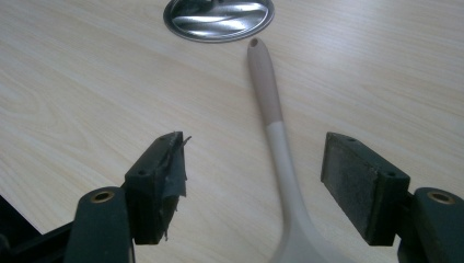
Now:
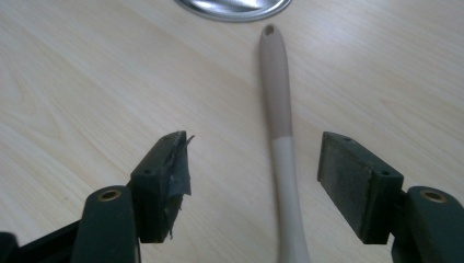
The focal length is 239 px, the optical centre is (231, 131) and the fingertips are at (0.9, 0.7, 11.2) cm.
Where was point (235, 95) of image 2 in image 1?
[231, 98]
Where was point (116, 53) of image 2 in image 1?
[129, 78]
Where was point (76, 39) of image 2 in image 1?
[96, 73]
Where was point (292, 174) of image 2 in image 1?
[287, 153]
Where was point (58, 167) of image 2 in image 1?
[87, 170]
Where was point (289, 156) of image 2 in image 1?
[282, 138]
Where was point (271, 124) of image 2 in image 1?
[263, 114]
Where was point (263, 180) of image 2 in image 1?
[263, 163]
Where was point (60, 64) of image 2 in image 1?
[84, 92]
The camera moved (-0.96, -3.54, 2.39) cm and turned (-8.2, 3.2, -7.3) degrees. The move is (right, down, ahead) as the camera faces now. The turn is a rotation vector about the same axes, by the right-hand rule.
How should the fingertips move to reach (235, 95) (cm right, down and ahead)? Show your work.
Match in image 1: (231, 98)
Lens distortion: small
Corrected for the turn = (231, 98) rotated by (8.2, -3.2, 7.3) degrees = (224, 62)
Parallax in y = 62 − 95 = -33 px
Pixels from centre = 62 − 131 = -69 px
Depth = (focal length × move down − pixels from centre × move ahead) / parallax = (239 × (-3.54) − (-69) × 2.39) / (-33) = (-846.06 − (-164.91)) / (-33) = -681.15 / (-33) = 20.6 cm
Right of the camera = (x − centre x) × depth / focal length = (235 − 231) × 20.6 / 239 = 0.3 cm
Down from the camera = (y − centre y) × depth / focal length = (95 − 131) × 20.6 / 239 = -3.1 cm
From the fingertips = (right, down, depth) − fingertips = (0.3, -3.1, 20.6) − (0.9, 0.7, 11.2) = (-0.6, -3.8, 9.4) cm
Is that point where the fingertips would close? no
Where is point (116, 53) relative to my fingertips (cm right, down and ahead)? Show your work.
Match in image 1: (129, 78)
Lens distortion: small
Corrected for the turn = (129, 78) rotated by (8.2, -3.2, 7.3) degrees = (118, 24)
Parallax in y = 24 − 53 = -29 px
Pixels from centre = 24 − 131 = -107 px
Depth = (focal length × move down − pixels from centre × move ahead) / parallax = (239 × (-3.54) − (-107) × 2.39) / (-29) = (-846.06 − (-255.73)) / (-29) = -590.33 / (-29) = 20.4 cm
Right of the camera ≈ -9.9 cm
Down from the camera ≈ -6.7 cm
From the fingertips = (right, down, depth) − fingertips = (-9.9, -6.7, 20.4) − (0.9, 0.7, 11.2) = (-10.8, -7.4, 9.2) cm
Is that point where the fingertips would close? no
